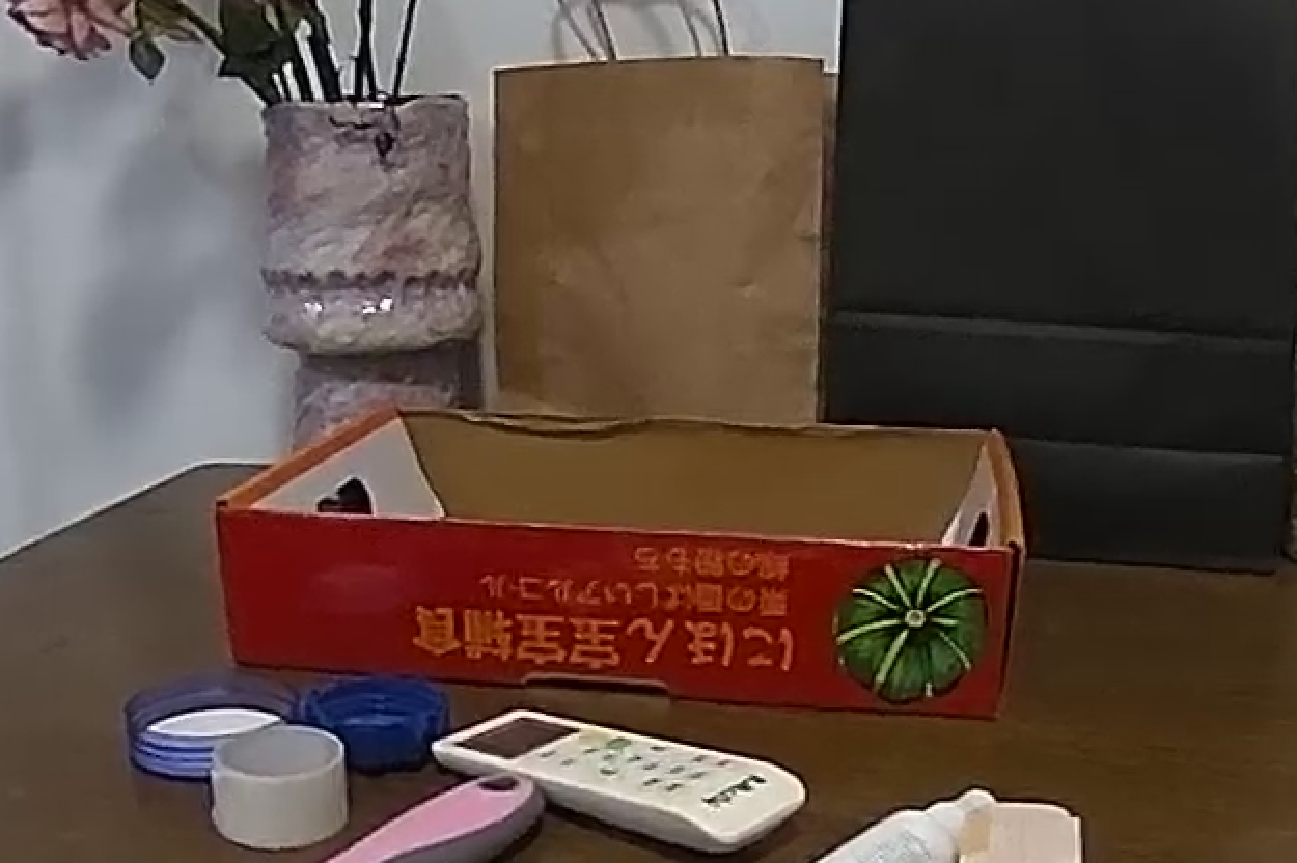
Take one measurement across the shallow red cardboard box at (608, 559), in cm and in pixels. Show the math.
Actual span ~ 31.9 cm
Edges: (219, 544), (1018, 575)
Apparent span = sqrt((1018 - 219)**2 + (575 - 544)**2) = 800 px
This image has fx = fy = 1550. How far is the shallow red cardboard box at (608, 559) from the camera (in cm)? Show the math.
Distance from the camera = focal length * actual span / apparent span = 1550 * 31.9 / 800 = 61.8 cm
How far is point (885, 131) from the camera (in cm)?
78.7
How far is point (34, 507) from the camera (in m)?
1.09
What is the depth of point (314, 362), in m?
0.89
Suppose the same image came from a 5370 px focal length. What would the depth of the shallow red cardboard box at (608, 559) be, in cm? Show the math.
Distance from the camera = focal length * actual span / apparent span = 5370 * 31.9 / 800 = 214.1 cm
